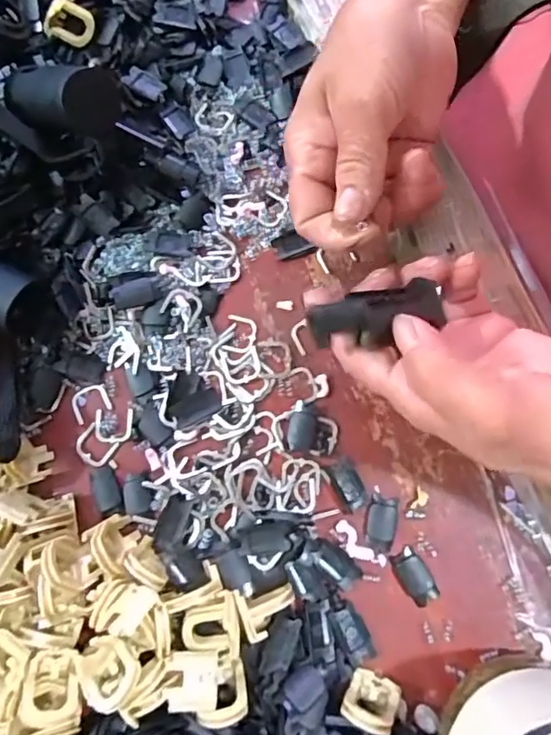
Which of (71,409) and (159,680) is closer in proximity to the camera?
(159,680)

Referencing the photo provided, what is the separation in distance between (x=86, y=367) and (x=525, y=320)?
22.0cm

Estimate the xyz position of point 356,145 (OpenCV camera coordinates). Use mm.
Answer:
(32, -89, 211)

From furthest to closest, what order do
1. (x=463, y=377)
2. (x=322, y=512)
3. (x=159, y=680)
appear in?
(x=322, y=512), (x=159, y=680), (x=463, y=377)

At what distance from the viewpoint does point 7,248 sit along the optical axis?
0.960 feet

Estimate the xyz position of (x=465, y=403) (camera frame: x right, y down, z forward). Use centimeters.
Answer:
(6.3, 1.0, 18.9)

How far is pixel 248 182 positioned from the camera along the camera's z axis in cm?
30.4

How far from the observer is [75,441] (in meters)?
0.30

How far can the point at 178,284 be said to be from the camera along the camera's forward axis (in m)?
0.29

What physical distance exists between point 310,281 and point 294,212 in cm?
6.0

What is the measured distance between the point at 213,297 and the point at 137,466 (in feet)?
0.30

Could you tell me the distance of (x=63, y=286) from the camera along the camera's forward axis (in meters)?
0.29

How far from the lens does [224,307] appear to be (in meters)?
0.30

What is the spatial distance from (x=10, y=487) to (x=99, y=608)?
7.2cm

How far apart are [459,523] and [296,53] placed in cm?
26.4

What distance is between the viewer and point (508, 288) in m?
0.27

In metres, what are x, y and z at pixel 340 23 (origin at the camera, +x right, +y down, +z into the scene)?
(0.027, -0.143, 0.213)

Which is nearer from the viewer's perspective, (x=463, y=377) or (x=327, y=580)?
(x=463, y=377)

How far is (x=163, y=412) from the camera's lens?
28.8cm

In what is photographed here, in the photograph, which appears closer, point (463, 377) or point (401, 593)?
point (463, 377)

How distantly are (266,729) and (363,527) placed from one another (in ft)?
0.29

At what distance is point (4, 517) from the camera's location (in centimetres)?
26.8

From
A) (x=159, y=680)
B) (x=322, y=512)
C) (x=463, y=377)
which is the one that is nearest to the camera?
(x=463, y=377)
